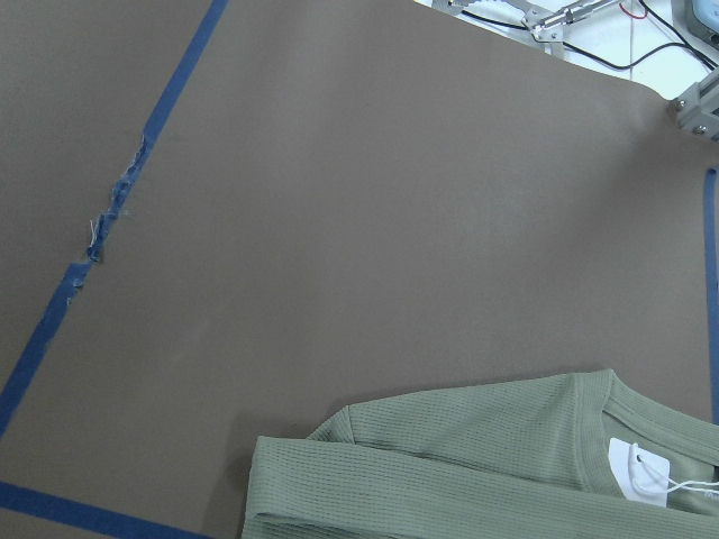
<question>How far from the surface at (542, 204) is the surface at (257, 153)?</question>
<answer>0.198 metres</answer>
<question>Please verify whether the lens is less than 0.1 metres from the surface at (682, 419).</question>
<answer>no</answer>
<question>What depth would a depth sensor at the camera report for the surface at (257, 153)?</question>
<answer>0.329 metres</answer>
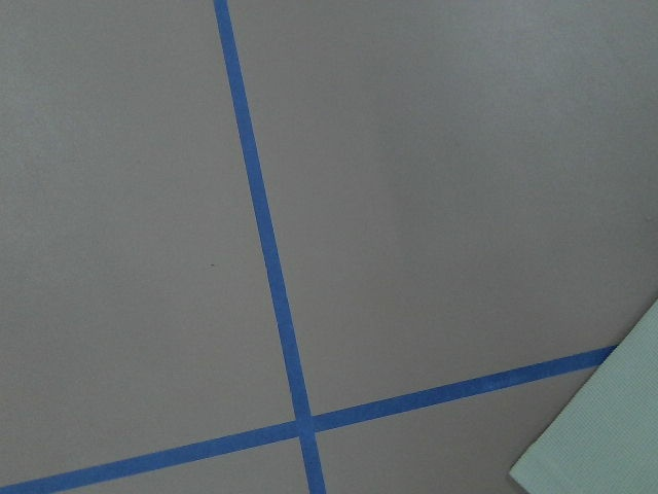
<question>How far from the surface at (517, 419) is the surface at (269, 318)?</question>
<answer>0.169 metres</answer>
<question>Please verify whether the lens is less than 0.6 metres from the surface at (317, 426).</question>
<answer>yes</answer>
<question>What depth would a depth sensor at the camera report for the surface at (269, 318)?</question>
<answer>0.311 metres</answer>
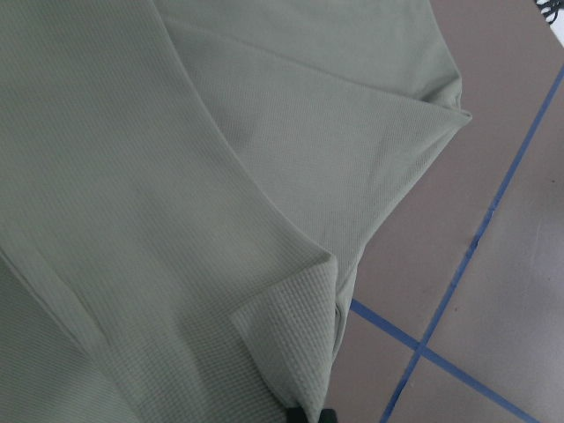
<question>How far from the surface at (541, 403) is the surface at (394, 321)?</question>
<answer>0.313 metres</answer>
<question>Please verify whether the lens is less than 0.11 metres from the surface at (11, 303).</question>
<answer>no</answer>
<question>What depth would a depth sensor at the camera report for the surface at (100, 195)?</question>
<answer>0.244 metres</answer>
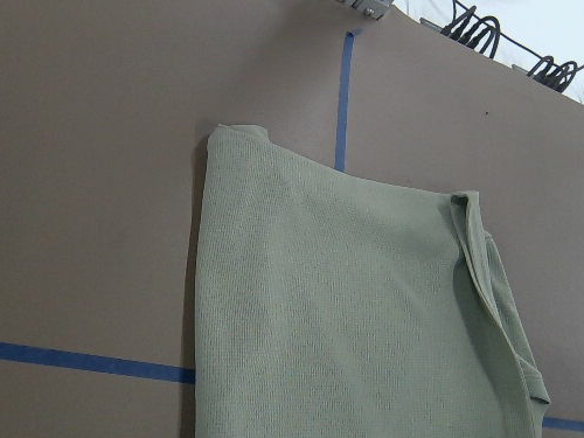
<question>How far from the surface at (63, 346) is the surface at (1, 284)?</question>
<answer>0.054 metres</answer>
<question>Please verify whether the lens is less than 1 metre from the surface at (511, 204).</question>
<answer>yes</answer>
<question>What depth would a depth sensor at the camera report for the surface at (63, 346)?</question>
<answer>0.337 metres</answer>
